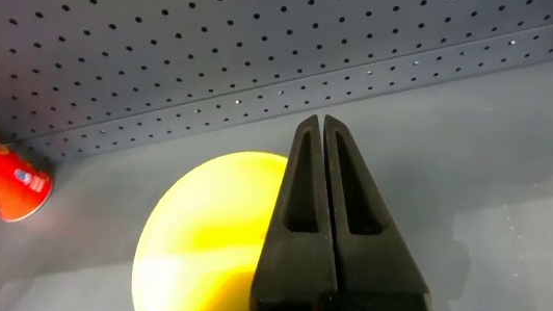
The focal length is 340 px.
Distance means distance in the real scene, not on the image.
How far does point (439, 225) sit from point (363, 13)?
21.4 cm

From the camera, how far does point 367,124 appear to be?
387mm

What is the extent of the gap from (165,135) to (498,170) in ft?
1.25

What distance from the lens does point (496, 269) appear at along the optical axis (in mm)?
273

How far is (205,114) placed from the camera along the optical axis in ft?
1.36

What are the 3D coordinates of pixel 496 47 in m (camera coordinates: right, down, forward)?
(0.244, -0.120, 0.359)

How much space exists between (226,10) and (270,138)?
6.06 inches

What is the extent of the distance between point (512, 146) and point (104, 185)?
46.5cm

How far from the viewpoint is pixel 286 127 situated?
1.356 feet

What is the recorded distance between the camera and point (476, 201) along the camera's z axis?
1.014 feet

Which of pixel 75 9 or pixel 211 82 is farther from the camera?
pixel 211 82

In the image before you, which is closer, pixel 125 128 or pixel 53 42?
pixel 53 42

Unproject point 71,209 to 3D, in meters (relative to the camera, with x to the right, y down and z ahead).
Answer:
(-0.245, 0.065, 0.419)

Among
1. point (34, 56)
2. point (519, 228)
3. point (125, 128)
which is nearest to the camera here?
point (519, 228)

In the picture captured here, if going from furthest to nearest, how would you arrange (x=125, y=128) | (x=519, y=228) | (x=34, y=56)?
(x=125, y=128), (x=34, y=56), (x=519, y=228)

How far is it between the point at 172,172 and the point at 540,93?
1.420 feet

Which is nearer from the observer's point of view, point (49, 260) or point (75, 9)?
point (75, 9)

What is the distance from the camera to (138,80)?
37.5 centimetres

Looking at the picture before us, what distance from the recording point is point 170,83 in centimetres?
37.9

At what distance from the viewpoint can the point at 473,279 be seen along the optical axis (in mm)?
273

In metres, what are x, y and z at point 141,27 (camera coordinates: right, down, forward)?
(-0.129, -0.123, 0.326)

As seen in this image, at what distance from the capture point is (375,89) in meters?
0.40

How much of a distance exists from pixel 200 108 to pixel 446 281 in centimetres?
31.1
